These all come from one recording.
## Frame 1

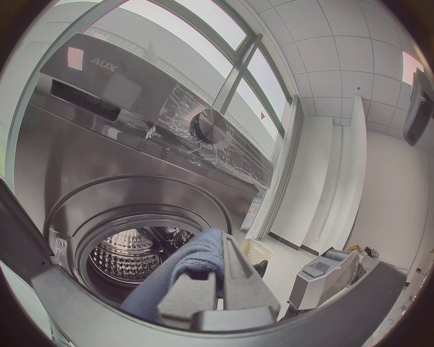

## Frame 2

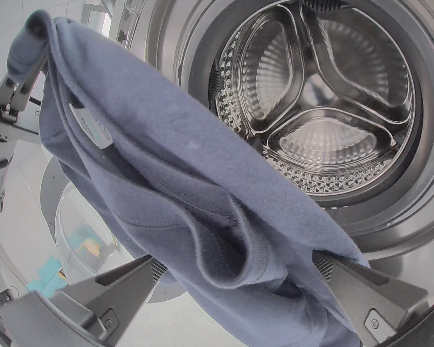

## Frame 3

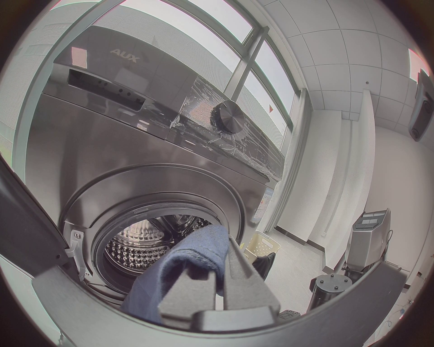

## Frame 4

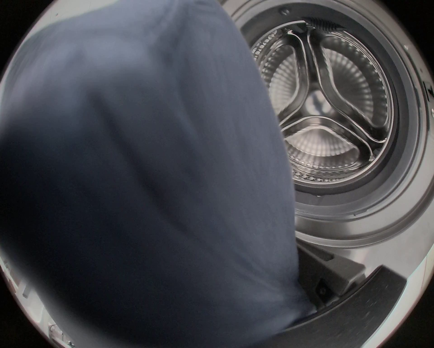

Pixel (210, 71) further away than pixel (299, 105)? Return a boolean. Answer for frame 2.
False
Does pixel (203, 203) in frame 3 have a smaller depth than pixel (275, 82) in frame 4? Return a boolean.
True
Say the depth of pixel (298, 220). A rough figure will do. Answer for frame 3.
Around 1.9 m.
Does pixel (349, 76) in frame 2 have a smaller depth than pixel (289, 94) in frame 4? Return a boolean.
True
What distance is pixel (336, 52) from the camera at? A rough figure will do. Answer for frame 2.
Around 0.2 m.
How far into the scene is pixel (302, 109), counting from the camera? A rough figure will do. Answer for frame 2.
Around 0.3 m.
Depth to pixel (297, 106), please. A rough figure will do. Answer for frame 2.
Around 0.3 m.
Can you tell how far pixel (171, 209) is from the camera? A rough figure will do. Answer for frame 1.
Around 0.2 m.
